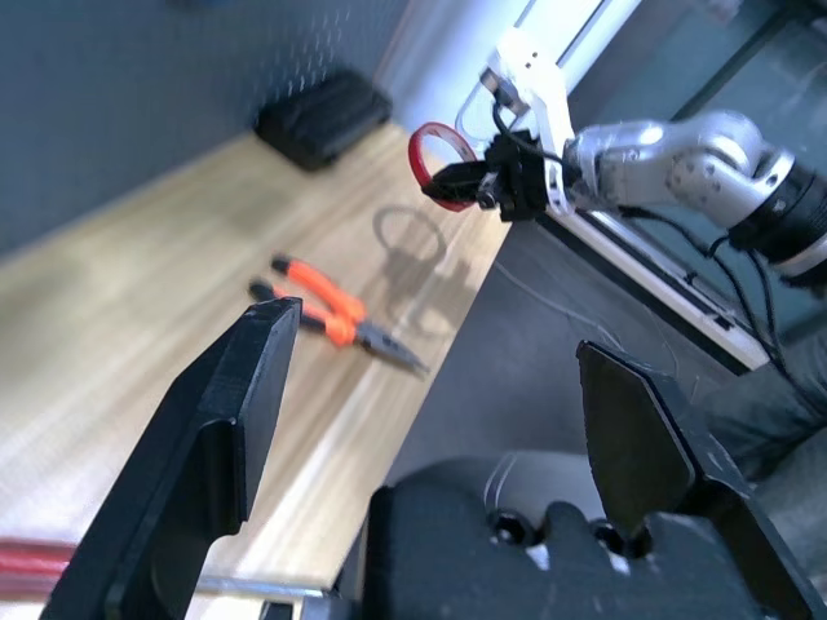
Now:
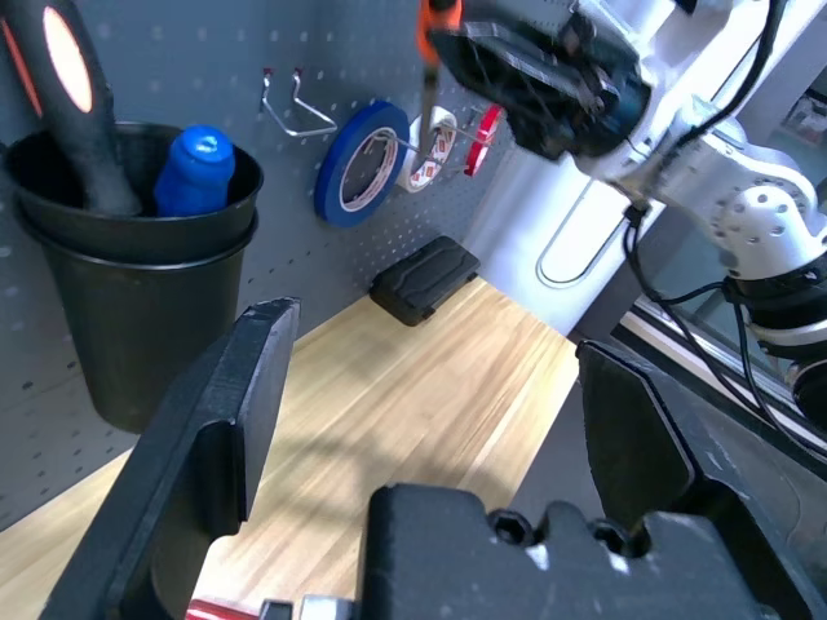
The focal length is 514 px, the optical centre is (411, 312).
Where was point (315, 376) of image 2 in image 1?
[183, 232]
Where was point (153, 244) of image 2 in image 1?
out of view
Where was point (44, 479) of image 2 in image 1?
out of view
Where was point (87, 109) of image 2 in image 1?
out of view
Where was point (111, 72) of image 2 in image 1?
out of view
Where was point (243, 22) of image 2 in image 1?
out of view
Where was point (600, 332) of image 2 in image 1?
hidden
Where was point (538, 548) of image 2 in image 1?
on the gripper
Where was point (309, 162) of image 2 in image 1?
out of view
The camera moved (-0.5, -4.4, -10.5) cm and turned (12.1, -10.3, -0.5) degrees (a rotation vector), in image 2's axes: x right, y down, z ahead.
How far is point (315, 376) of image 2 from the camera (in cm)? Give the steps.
Match in image 1: (183, 232)
Lens distortion: small
Without the rotation = (183, 232) rotated by (-12.1, 10.3, 0.5) degrees = (289, 342)
Shift in y = 342 - 376 = -34 px
Pixels from centre = 342 - 312 = 30 px
Depth = (focal length * move down - pixels from centre * move ahead) / shift = (514 * (-4.4) - 30 * (-10.5)) / (-34) = (-2261.6 - (-315)) / (-34) = -1946.6 / (-34) = 57.3 cm
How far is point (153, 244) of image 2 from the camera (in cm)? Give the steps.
Match in image 1: out of view, so can't triangulate
Depth by eye ~ 15.9 cm
